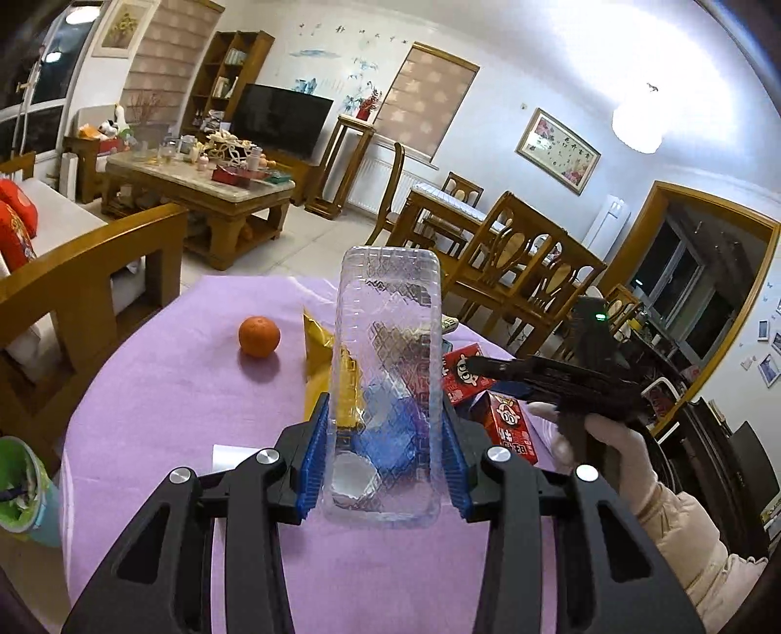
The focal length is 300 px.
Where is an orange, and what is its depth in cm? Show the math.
Pixel: (258, 335)
Edges: (255, 315), (263, 359)
Apparent size = √((263 − 255)² + (359 − 315)²) = 45 px
Real size ≈ 3.9 cm
Depth = focal length × real size / apparent size = 300 × 3.9 / 45 = 26.0 cm
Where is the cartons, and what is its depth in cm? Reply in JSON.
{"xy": [506, 419], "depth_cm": 26.2}
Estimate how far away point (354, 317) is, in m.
0.113
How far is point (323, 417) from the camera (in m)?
0.099
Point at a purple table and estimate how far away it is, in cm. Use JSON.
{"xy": [160, 415], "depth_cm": 16.6}
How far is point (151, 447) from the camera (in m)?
0.145
